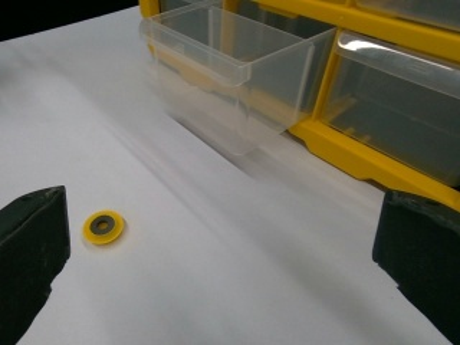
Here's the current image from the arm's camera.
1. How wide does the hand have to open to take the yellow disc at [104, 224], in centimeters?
3
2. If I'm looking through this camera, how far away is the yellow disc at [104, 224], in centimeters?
23
